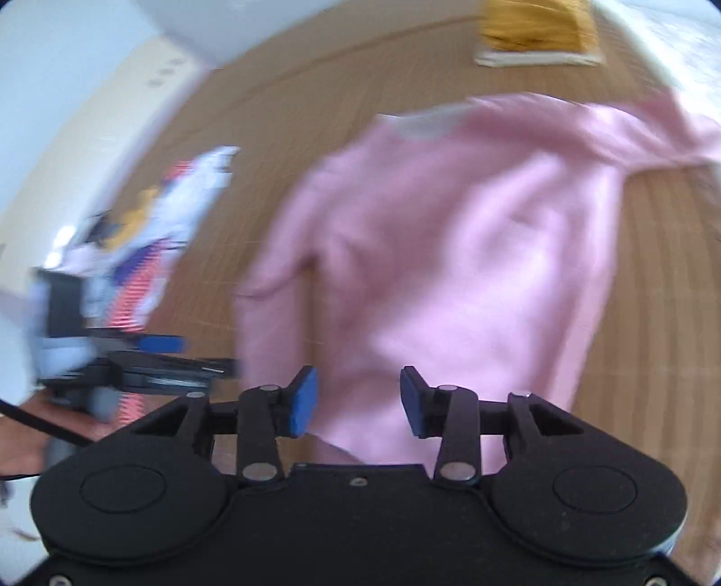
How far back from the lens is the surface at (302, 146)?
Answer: 505 millimeters
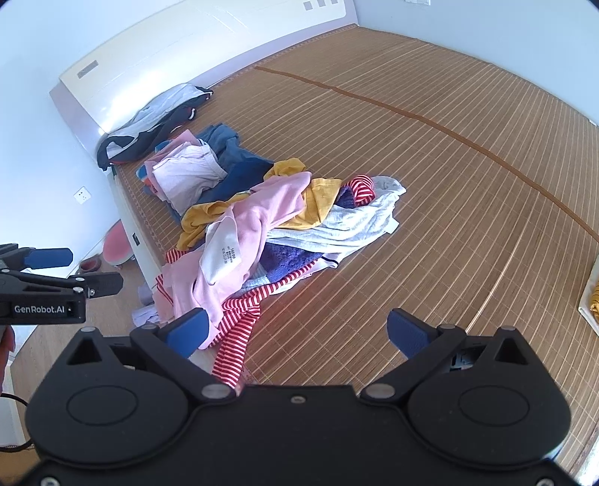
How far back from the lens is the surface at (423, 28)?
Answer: 1021 millimeters
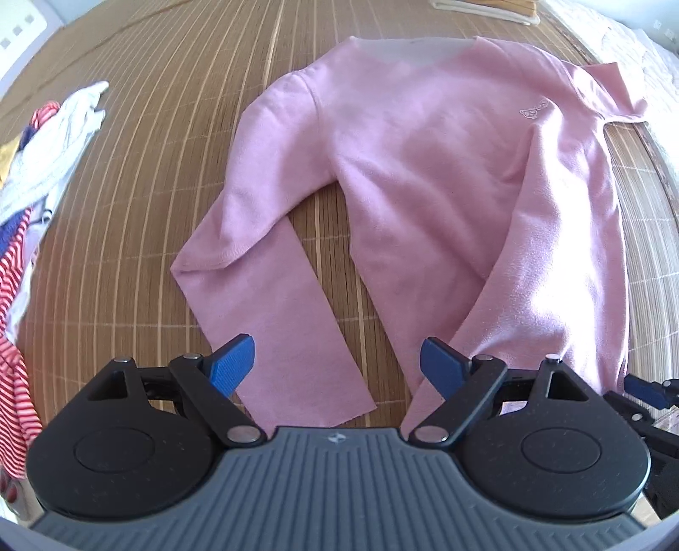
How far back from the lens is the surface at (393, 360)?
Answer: 210 millimeters
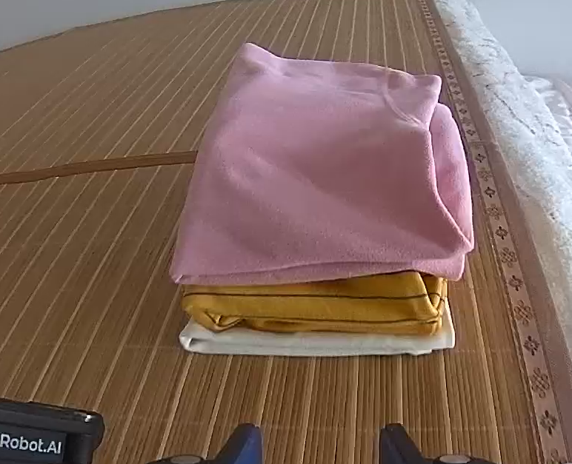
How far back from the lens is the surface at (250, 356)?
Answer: 354 millimeters
